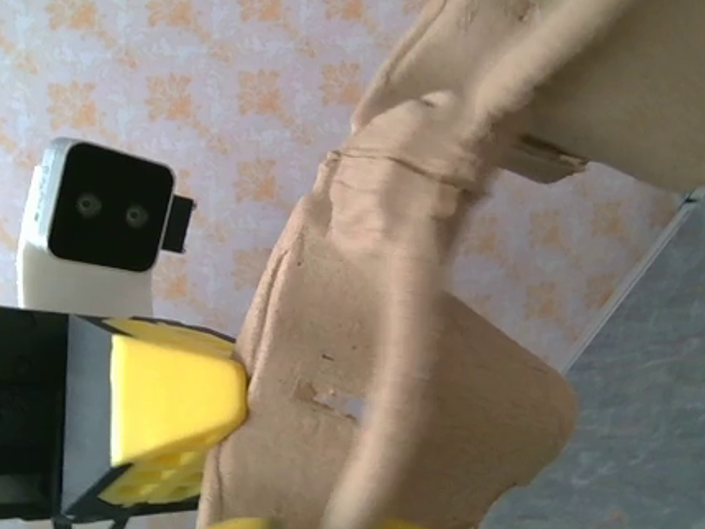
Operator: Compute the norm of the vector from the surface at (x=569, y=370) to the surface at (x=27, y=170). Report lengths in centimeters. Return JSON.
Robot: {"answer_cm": 62.7}
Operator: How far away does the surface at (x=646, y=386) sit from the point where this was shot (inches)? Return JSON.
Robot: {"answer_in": 25.8}
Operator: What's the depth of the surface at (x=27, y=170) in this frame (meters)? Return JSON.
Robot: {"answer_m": 0.622}
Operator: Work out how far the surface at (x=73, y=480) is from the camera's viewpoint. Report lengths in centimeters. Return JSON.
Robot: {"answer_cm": 17.1}
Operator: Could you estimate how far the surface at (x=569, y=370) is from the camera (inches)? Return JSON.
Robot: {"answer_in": 29.6}
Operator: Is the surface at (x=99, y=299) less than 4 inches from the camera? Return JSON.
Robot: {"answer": false}
